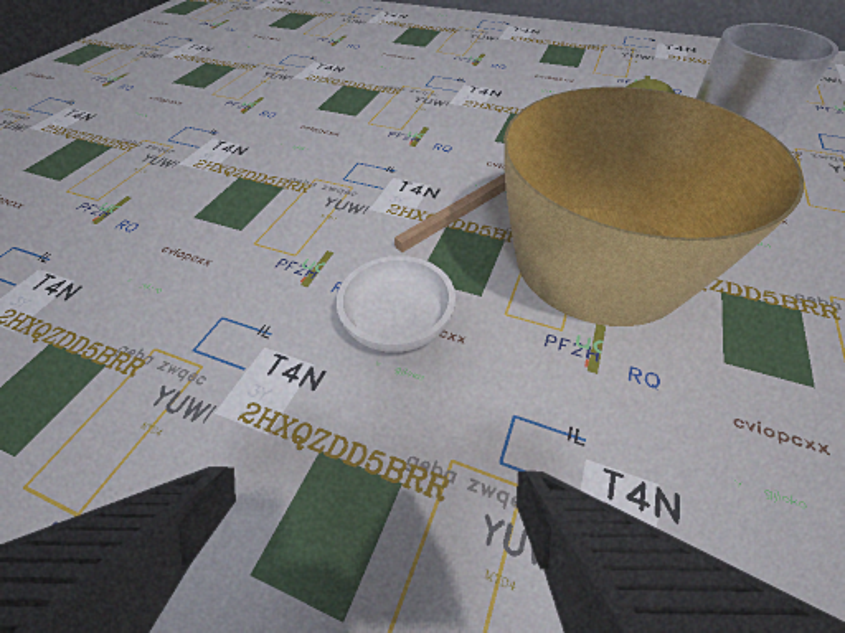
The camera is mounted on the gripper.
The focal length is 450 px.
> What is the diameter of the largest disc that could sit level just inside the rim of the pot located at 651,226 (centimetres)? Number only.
14.9
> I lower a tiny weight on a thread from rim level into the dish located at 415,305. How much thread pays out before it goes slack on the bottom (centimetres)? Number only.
1.4
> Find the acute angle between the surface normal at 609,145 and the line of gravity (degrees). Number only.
77
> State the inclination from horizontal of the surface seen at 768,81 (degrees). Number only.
89
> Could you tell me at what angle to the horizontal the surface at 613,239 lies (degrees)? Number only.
83
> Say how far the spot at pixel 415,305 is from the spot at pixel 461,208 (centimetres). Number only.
9.9
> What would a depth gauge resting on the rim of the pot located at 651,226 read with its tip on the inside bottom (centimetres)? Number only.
8.2
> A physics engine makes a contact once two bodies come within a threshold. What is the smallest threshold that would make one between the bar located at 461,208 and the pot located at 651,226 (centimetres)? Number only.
3.9
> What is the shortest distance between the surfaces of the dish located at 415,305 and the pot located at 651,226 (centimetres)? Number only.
4.7
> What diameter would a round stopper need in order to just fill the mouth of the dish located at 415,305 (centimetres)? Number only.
6.4
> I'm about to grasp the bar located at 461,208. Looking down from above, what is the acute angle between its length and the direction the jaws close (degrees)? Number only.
42
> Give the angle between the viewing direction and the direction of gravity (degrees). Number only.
40
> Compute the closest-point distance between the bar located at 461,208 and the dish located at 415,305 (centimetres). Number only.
2.3
